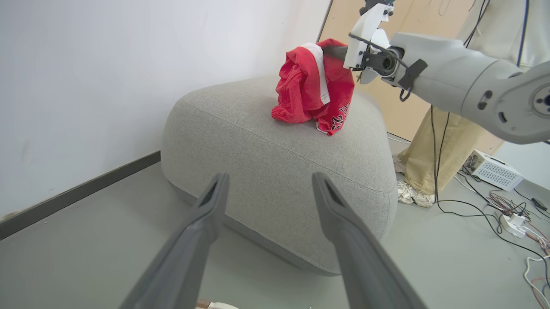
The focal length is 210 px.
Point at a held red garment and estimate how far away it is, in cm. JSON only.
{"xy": [307, 92], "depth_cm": 40.7}
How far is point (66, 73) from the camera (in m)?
0.421
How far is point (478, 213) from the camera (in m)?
1.204
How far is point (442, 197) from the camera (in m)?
1.232
